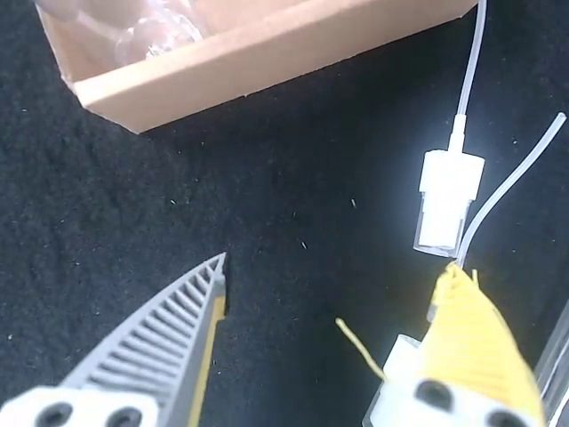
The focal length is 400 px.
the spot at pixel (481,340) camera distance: 9.5 cm
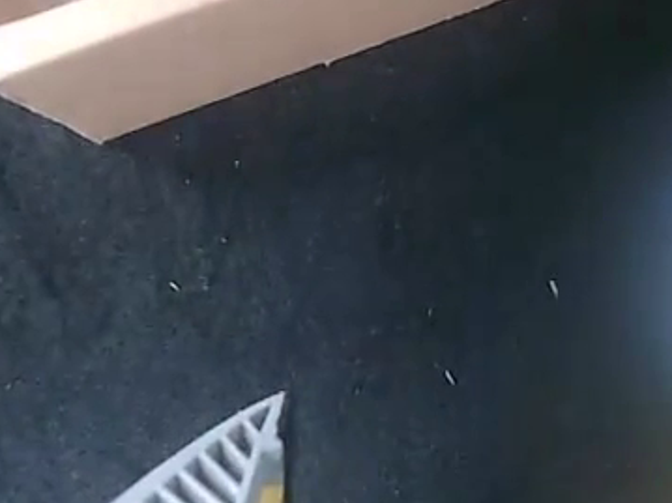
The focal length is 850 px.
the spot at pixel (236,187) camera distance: 19.0 cm
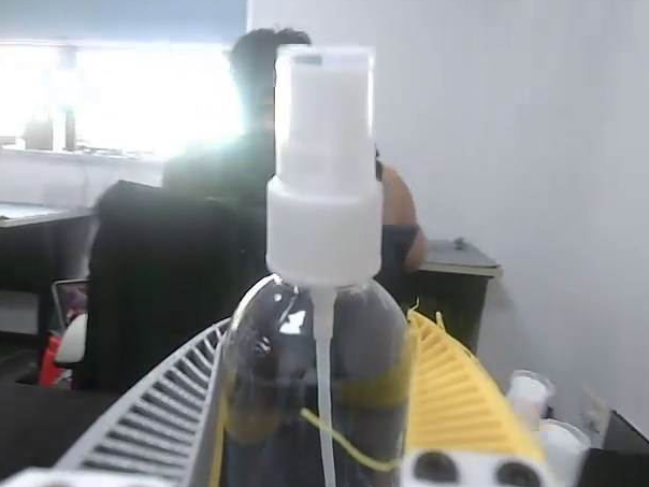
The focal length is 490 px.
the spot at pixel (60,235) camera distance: 198.7 cm
